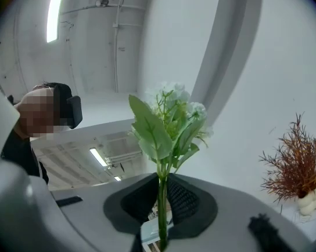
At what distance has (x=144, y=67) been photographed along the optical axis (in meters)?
1.21

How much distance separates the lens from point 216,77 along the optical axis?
449 mm

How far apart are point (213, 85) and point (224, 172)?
23.67 inches

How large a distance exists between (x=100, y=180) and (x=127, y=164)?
301.7cm

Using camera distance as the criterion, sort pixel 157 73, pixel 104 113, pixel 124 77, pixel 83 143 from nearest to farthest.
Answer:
pixel 157 73 < pixel 104 113 < pixel 124 77 < pixel 83 143

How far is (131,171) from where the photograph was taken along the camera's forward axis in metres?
4.60

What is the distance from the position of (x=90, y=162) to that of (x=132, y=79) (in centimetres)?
383.4

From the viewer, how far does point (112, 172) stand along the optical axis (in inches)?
139.02

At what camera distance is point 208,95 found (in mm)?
533

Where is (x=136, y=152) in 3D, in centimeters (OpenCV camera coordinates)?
(-78.3, 95.1, 308.7)

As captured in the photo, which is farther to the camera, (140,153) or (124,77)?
(140,153)

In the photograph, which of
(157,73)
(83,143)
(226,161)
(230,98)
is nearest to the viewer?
(230,98)

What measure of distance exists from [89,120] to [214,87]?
1.51 meters

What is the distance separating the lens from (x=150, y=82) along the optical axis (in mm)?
1080

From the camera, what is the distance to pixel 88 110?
126.5 cm

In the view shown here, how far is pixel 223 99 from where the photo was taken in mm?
441

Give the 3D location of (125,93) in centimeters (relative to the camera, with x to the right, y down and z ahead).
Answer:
(-72.0, -72.5, 185.1)

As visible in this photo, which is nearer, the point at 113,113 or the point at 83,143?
the point at 113,113

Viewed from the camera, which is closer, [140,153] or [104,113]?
[104,113]

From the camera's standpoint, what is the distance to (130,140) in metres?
2.90

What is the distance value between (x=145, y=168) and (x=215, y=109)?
10.186 ft

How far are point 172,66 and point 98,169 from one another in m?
5.28

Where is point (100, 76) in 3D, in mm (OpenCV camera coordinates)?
(-1286, -1097, 1633)
